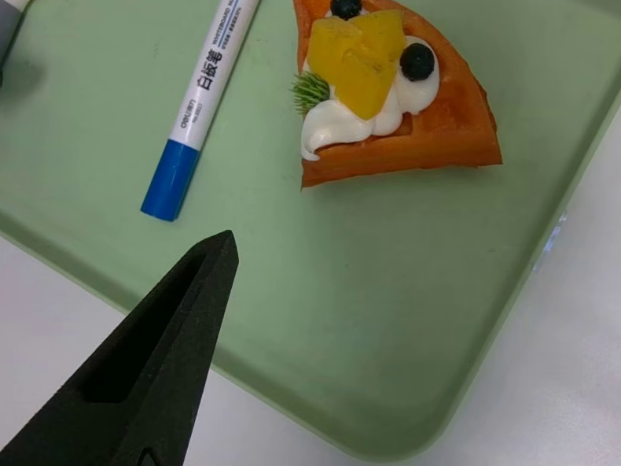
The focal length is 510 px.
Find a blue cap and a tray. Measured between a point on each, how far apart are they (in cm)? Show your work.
Blue cap: at (180, 157), depth ≈ 24.5 cm
Tray: at (390, 256), depth ≈ 23.8 cm
Offset across the image ≈ 11.2 cm
Depth offset = 24.5 - 23.8 = 0.7 cm
Total distance = √(offset across the image² + depth offset²) = √(11.2² + 0.7²) = 11.2 cm
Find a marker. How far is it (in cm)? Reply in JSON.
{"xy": [163, 186], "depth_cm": 24.6}
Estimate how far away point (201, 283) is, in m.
0.097
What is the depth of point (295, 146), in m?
0.249
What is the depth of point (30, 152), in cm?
27.7
